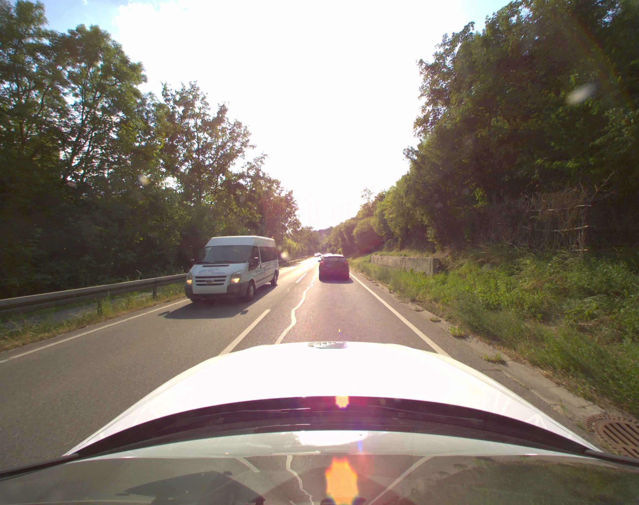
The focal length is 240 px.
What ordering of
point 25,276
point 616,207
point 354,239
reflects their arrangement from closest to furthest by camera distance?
point 616,207 < point 25,276 < point 354,239

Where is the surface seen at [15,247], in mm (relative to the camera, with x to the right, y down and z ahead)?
(-12405, -157, 9618)

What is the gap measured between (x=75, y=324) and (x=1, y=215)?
687 centimetres

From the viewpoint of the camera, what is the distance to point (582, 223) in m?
6.62

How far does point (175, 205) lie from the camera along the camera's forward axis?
13167 millimetres

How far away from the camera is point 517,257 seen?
6375mm

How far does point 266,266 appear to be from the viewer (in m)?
10.1

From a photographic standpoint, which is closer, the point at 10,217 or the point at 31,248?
the point at 10,217

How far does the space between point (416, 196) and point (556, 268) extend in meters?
8.55

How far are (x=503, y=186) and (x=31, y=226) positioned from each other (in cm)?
2220

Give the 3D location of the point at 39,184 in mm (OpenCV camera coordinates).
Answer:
(-11887, -2758, 9976)

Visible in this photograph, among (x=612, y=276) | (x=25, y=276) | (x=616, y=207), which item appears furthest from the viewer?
(x=25, y=276)

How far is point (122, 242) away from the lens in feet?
35.1

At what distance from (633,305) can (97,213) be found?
17209mm

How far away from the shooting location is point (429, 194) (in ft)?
39.6

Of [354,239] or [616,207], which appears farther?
[354,239]

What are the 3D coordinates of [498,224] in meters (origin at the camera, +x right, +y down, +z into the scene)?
(6.01, -0.91, 8.22)

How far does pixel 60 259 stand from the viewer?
9.74 meters

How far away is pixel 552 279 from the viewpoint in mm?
5080

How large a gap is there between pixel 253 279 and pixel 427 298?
6456 mm

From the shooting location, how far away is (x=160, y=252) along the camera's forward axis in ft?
41.9

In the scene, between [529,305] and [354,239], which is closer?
[529,305]

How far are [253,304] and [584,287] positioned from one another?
7719 mm
